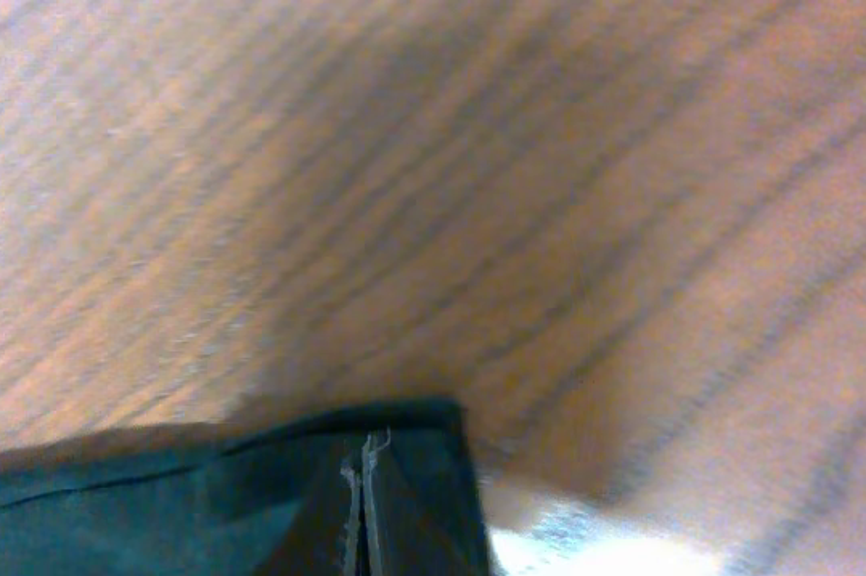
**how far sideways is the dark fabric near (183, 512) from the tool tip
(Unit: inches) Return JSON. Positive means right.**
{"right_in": -1.6}

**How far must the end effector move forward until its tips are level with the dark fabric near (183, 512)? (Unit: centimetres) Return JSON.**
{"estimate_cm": 1.4}

